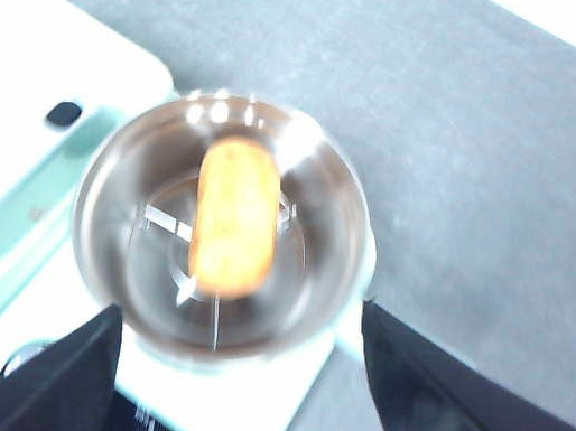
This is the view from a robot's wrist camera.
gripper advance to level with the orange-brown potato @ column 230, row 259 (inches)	5.1
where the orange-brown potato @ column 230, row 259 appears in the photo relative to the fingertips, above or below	above
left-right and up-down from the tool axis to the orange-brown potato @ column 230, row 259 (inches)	left by 0.2, down by 2.1
